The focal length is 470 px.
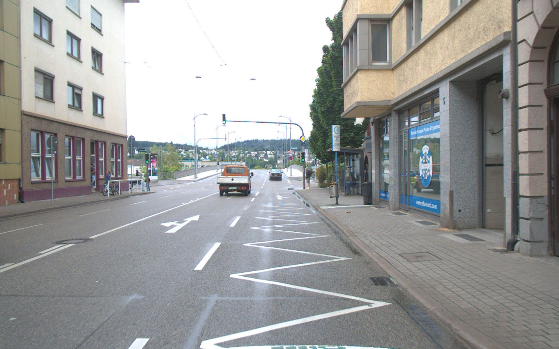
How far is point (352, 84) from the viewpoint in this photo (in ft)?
59.7

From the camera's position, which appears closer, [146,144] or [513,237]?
[513,237]

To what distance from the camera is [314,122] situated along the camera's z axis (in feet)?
125

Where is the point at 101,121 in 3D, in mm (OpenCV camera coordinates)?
(-13392, -3513, 34455)

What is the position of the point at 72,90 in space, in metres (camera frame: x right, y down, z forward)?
(-13.59, -5.00, 30.20)

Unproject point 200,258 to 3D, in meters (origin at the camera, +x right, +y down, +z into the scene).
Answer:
(-1.50, 1.50, 8.47)

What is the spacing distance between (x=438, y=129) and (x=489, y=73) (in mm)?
2425

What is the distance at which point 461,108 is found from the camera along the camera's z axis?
11.3 m

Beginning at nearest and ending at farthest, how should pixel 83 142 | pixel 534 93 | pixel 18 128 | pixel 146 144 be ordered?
pixel 534 93, pixel 18 128, pixel 83 142, pixel 146 144

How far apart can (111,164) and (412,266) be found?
1293 inches

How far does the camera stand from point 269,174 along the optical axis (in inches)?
2469

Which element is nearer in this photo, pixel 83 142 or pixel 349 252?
pixel 349 252

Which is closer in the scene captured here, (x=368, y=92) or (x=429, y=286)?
(x=429, y=286)

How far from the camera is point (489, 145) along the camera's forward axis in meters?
11.4

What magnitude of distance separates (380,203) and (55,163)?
63.3 ft

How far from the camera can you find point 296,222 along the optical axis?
14.5 m

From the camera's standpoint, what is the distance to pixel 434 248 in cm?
889

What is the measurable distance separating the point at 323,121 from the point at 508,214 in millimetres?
29988

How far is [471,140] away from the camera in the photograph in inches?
445

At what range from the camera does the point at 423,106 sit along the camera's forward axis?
14.1m

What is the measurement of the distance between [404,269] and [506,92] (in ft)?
12.0

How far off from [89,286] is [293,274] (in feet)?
9.51

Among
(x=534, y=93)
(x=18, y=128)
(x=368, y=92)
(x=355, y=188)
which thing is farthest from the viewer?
(x=355, y=188)
